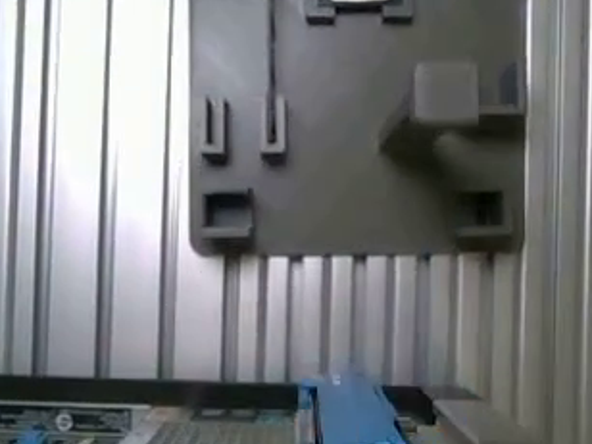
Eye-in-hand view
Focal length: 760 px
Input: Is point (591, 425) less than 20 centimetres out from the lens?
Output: no
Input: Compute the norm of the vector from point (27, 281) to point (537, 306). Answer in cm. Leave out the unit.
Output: 31.8
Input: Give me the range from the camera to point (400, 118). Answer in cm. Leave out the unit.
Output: 37.7
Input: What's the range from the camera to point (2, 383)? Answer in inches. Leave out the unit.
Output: 17.6
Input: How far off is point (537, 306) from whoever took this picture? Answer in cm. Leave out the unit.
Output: 47.3
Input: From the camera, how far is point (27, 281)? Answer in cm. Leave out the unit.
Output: 46.6
